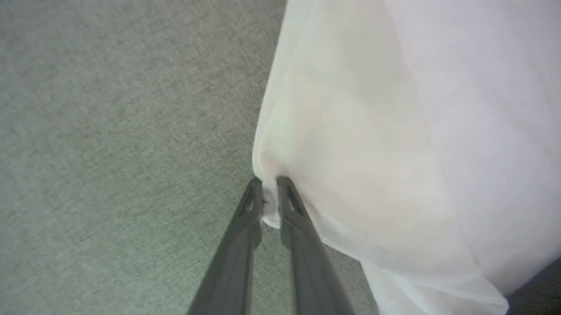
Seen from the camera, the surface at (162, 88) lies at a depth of 0.090 metres.
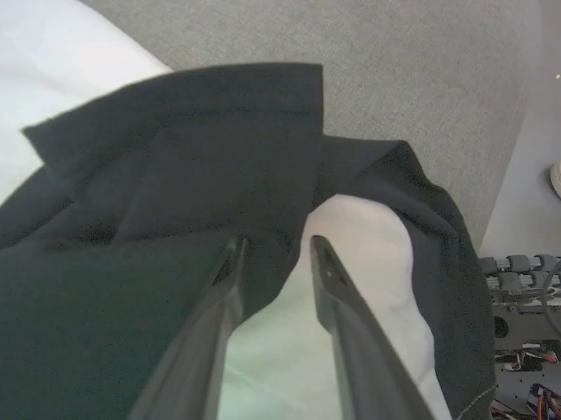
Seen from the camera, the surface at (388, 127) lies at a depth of 0.169 metres.
